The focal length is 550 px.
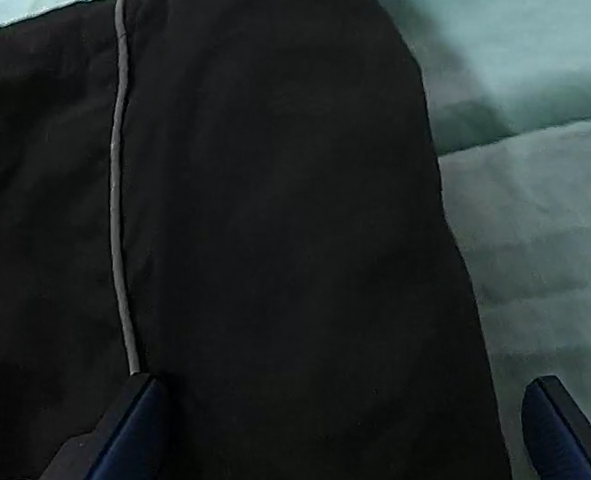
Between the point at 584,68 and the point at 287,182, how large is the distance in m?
0.127

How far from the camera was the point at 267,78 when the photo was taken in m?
0.132

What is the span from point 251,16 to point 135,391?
0.097 meters

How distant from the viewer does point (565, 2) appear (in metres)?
0.181

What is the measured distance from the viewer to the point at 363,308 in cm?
11.2

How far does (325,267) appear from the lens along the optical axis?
116mm

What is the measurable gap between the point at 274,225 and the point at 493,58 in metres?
0.125

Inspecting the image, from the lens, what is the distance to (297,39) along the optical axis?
0.135 m

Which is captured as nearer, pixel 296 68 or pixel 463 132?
pixel 296 68

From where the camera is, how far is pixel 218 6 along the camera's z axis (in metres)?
0.142

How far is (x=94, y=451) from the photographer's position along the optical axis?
89 millimetres

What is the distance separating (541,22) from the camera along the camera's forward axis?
0.184 meters

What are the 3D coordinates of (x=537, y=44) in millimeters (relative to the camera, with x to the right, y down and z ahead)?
(89, -74, 184)

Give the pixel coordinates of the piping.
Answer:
(116, 196)

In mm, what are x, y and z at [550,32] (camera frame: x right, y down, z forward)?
(94, -79, 182)

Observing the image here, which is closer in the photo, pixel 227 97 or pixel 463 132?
pixel 227 97

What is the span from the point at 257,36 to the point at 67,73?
8.6 centimetres
